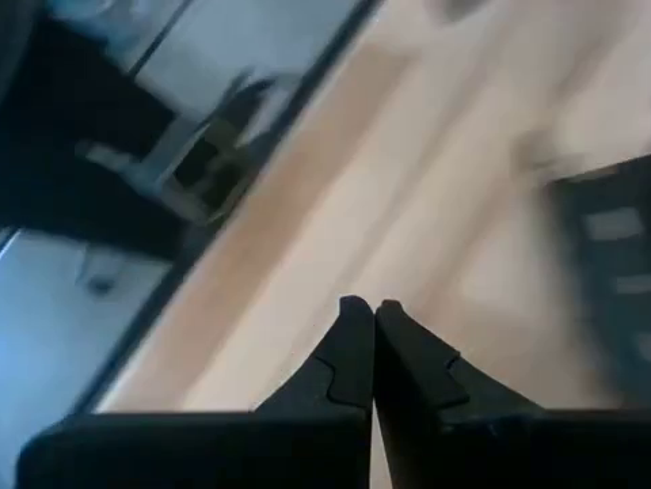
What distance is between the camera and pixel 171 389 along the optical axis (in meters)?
0.235

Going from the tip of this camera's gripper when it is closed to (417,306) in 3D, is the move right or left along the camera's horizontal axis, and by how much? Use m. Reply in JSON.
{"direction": "right", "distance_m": 0.028}

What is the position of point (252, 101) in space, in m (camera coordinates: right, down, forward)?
(-0.043, -0.086, 0.265)

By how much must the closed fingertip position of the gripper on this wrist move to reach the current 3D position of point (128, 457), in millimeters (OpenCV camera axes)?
(-28, -2, -73)

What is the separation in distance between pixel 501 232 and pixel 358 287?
69 millimetres

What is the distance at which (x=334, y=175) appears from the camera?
247 mm

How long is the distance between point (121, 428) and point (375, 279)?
0.179 metres

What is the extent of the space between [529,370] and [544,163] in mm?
91

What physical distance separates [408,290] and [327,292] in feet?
0.135

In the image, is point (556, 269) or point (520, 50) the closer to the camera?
point (556, 269)

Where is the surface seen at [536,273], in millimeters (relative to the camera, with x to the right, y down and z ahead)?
(86, 12, 177)

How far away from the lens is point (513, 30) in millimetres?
234

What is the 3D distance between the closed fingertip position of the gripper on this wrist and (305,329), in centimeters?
11.0

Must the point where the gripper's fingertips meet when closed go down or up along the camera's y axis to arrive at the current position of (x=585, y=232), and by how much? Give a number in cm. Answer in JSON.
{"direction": "up", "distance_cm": 2.4}

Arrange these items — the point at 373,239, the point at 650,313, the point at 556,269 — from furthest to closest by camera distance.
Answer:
the point at 373,239 > the point at 556,269 > the point at 650,313

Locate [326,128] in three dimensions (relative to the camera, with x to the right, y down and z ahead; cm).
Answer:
(0.1, -7.0, 26.5)

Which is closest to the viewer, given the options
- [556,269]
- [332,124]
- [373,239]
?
[556,269]

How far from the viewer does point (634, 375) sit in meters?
0.146

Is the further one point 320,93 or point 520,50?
point 320,93

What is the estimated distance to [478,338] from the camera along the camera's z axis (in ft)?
0.581

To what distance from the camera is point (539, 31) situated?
0.743ft

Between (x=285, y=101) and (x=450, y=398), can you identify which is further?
(x=285, y=101)

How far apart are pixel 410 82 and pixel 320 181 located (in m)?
0.077

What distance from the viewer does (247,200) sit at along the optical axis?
270 mm

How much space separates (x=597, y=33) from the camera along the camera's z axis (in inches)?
8.29

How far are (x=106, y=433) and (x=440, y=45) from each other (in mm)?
267

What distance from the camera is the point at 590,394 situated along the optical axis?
0.152 m
